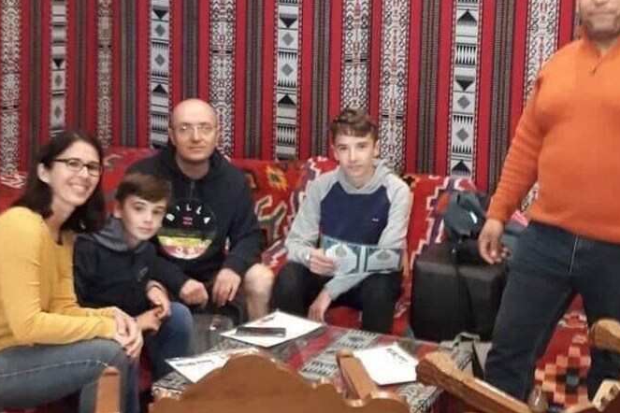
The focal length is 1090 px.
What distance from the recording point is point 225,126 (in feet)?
15.3

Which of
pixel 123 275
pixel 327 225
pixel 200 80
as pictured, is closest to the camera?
pixel 123 275

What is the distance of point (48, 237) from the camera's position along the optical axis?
2861mm

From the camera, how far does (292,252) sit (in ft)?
12.7

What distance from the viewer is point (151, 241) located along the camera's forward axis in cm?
372

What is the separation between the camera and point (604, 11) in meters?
2.62

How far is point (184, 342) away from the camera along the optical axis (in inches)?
130

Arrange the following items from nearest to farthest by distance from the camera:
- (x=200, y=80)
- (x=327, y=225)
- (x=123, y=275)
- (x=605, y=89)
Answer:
(x=605, y=89) < (x=123, y=275) < (x=327, y=225) < (x=200, y=80)

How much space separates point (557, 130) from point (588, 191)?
7.1 inches

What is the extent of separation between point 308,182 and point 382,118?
1.48ft

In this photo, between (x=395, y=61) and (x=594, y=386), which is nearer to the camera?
(x=594, y=386)

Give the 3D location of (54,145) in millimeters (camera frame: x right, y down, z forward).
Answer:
(-682, -164, 2925)

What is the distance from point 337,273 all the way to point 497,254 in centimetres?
90

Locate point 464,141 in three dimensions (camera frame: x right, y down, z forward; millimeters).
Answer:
(616, -259, 4323)

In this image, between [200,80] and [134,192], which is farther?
[200,80]

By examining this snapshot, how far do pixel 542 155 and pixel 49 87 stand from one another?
2.23m

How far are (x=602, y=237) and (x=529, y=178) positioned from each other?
357 millimetres

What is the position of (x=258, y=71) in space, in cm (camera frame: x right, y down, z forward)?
(-22, -57, 457)

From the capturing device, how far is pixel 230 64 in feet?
15.1

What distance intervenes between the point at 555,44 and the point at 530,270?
1615 millimetres

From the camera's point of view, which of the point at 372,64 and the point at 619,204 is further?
the point at 372,64

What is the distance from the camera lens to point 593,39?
8.84 ft

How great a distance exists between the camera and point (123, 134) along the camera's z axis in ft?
15.7
